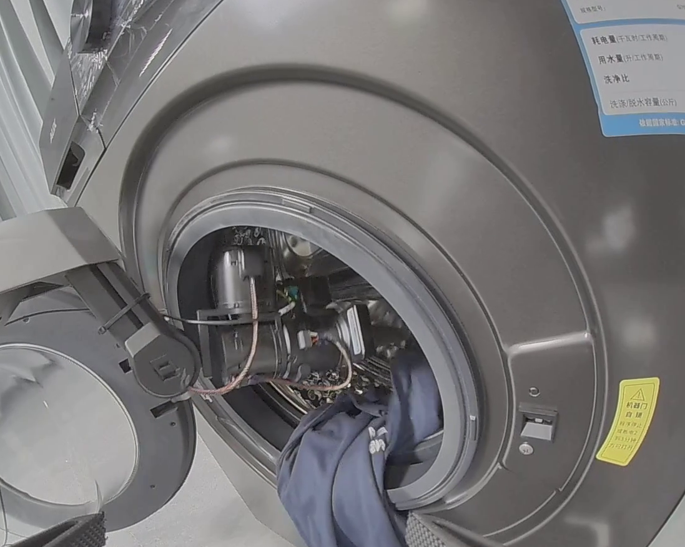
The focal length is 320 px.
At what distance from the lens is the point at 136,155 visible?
22.9cm

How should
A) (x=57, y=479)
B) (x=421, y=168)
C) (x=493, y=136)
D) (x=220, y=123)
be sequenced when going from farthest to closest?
(x=57, y=479) > (x=220, y=123) > (x=421, y=168) > (x=493, y=136)

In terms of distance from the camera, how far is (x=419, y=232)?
165mm

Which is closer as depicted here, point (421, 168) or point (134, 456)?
point (421, 168)

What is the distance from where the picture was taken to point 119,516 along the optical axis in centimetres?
34.2

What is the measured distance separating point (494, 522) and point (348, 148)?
0.915ft

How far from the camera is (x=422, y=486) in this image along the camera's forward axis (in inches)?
9.10

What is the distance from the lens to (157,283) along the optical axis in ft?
1.077

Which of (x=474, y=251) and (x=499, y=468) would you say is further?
(x=499, y=468)

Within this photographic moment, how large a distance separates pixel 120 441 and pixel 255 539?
0.411 m

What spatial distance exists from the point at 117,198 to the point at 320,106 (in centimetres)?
23.4

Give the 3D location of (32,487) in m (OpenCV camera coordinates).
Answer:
(-0.479, 0.322, 0.279)

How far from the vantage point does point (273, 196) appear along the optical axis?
19.3cm

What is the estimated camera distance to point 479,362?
0.173 meters

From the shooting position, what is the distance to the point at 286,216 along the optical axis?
0.626 feet

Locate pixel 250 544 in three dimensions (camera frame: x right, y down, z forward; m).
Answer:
(-0.164, 0.569, 0.511)

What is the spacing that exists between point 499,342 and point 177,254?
252 millimetres

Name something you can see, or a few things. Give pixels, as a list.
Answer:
- navy garment (361,500)
